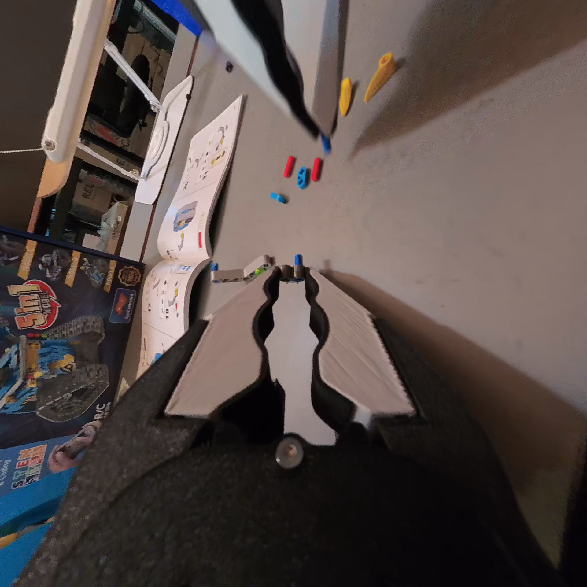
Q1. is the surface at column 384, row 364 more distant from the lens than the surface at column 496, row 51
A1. no

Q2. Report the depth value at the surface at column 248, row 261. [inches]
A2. It's 8.3 in away.

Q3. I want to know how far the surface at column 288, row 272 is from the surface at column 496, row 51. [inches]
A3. roughly 5.4 in

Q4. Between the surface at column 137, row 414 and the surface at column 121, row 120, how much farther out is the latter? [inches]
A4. Just about 76.8 in.

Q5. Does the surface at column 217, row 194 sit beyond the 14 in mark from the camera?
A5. no

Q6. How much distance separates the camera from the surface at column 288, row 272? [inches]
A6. Its depth is about 5.6 in.

